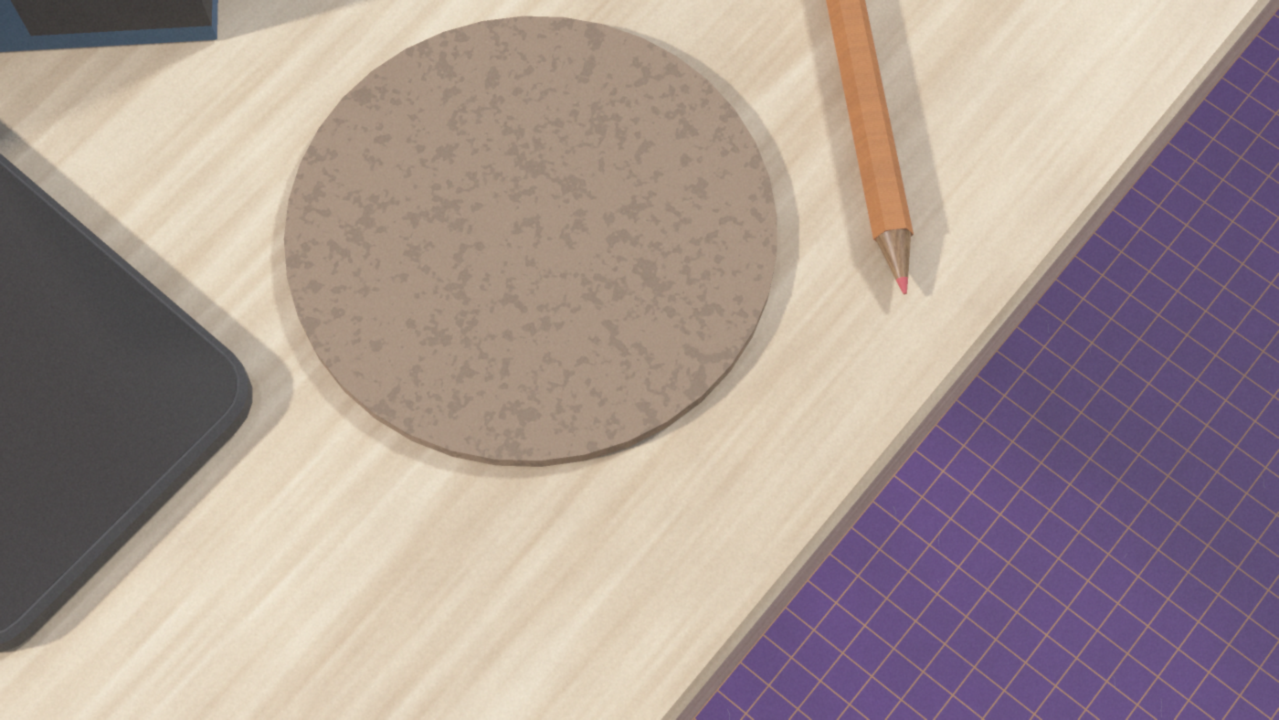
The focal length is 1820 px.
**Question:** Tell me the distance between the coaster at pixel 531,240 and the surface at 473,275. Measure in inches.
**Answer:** 0.6 inches

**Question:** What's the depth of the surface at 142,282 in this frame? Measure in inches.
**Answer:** 14.8 inches

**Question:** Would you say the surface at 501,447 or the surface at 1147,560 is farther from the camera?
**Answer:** the surface at 1147,560

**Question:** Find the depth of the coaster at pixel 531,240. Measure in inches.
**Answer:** 15.2 inches

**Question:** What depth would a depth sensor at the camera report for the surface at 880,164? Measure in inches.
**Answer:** 15.2 inches

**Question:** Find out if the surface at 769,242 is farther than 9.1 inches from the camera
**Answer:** yep

